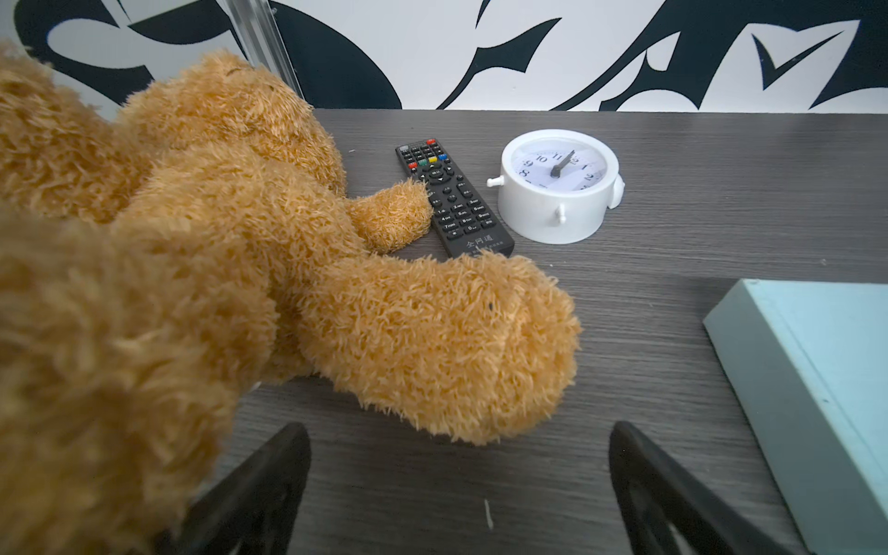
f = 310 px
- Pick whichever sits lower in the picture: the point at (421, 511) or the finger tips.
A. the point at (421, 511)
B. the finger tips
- A. the point at (421, 511)
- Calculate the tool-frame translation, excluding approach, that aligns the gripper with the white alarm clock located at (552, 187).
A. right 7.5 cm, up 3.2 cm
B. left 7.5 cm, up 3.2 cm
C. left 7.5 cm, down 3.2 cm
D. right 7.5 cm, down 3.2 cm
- A. right 7.5 cm, up 3.2 cm
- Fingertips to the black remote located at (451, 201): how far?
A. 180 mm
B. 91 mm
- A. 180 mm
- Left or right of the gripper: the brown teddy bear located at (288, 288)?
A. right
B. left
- B. left
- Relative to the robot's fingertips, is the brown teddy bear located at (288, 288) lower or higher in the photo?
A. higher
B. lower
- A. higher
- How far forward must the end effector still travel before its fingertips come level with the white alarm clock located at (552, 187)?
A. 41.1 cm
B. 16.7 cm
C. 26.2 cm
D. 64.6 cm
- B. 16.7 cm
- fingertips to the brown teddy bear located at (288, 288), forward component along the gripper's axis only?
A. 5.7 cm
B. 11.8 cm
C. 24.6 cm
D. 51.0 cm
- A. 5.7 cm
